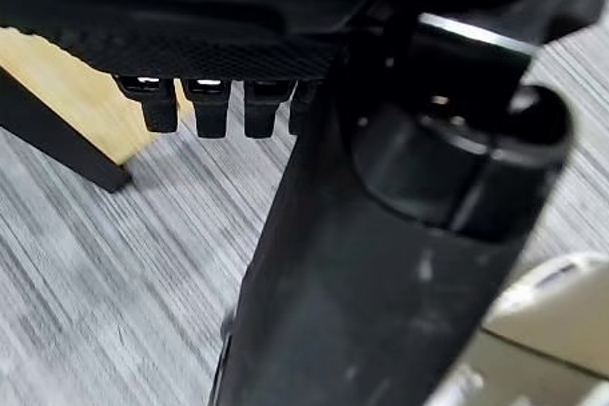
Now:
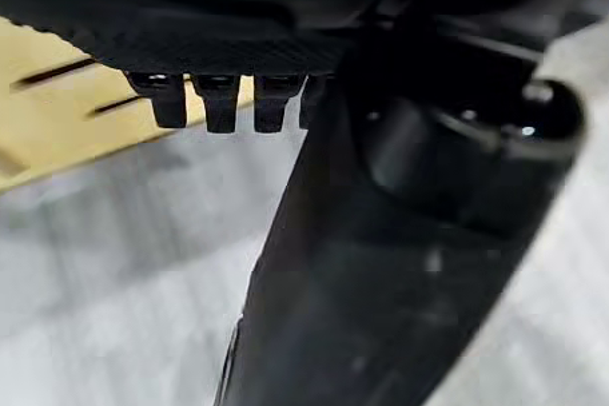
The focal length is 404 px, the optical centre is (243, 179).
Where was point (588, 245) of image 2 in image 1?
out of view
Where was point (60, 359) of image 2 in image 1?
[229, 289]
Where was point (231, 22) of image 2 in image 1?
on the gripper
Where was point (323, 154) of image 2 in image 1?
on the gripper
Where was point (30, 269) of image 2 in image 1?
[163, 226]
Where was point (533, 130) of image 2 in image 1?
on the gripper
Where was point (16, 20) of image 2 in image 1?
on the gripper
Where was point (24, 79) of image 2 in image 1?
hidden
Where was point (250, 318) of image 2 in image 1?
on the gripper
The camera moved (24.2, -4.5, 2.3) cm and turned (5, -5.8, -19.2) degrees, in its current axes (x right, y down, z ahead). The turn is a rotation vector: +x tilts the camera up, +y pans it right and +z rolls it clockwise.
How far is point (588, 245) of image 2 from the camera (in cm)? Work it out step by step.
Same point in image 1: out of view, so can't triangulate
Depth by eye: about 61.1 cm
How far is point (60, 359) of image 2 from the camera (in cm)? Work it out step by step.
Same point in image 1: (229, 289)
Lens distortion: small
Corrected for the turn = (229, 289) rotated by (-5, 5.8, 19.2) degrees = (227, 323)
Shift in x = 227 - 60 = 167 px
Pixels from centre = 227 - 243 = -16 px
Depth = (focal length * move right - pixels from centre * move ahead) / shift = (404 * 24.2 - (-16) * 2.3) / 167 = (9776.8 - (-36.8)) / 167 = 9813.6 / 167 = 58.8 cm
